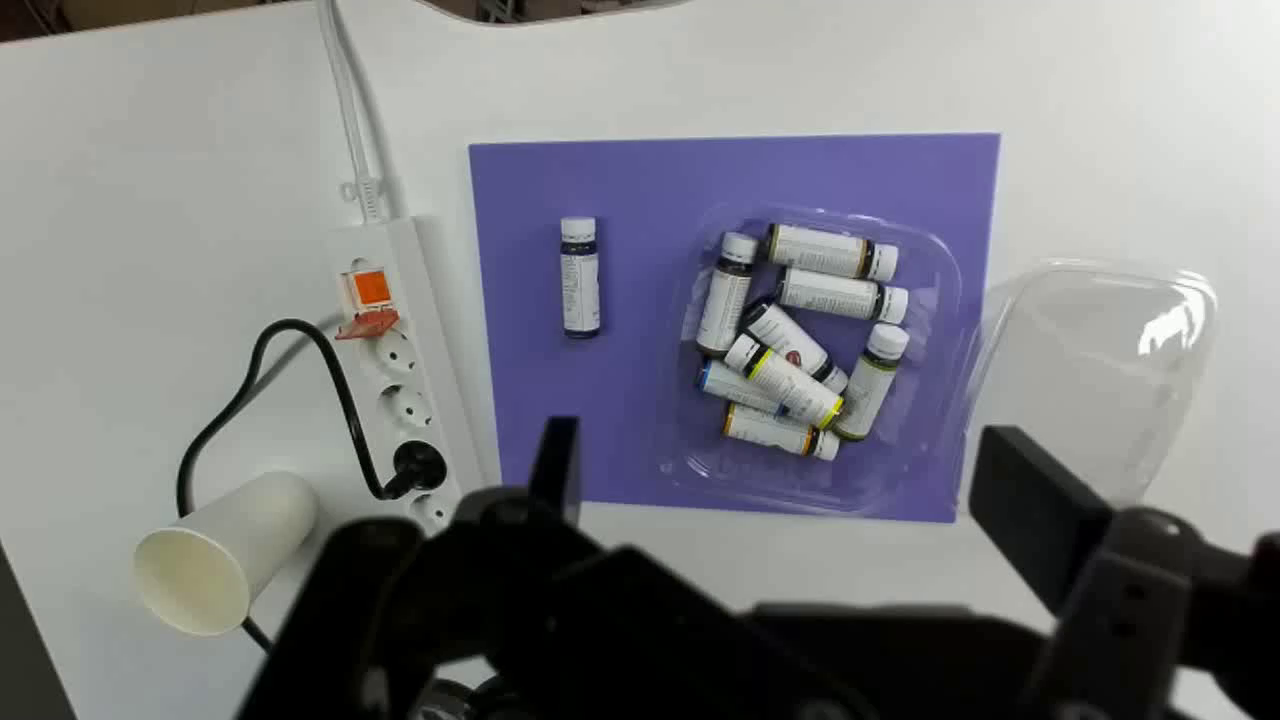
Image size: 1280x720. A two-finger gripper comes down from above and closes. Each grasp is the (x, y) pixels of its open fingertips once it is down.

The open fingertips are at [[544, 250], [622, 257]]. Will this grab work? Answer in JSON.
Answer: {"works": true}

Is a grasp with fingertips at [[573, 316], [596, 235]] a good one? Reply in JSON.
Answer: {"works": false, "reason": "too_narrow"}

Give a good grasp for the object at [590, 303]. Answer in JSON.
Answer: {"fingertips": [[553, 275], [616, 276]]}

